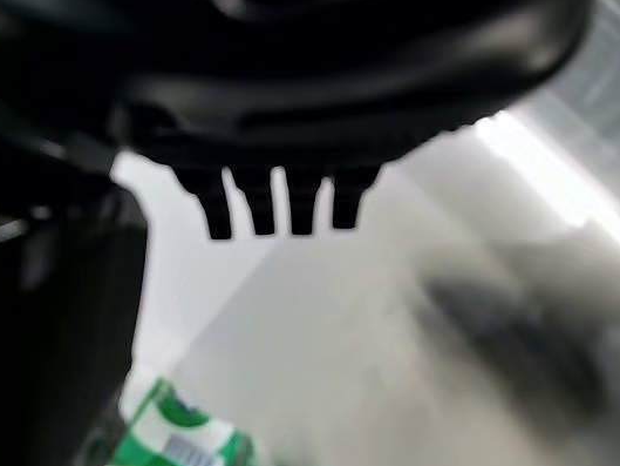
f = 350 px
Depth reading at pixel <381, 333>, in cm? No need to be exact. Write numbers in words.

Twenty-two centimetres.

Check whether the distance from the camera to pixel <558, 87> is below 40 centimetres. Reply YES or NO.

YES.

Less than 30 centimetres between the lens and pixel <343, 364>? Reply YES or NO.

YES.

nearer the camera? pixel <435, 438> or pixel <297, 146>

Pixel <297, 146>.

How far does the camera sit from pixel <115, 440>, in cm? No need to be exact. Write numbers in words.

Nine centimetres.

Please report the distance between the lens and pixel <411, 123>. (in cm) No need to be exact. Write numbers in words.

Seven centimetres.

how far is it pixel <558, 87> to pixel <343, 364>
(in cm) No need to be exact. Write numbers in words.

Twenty centimetres.

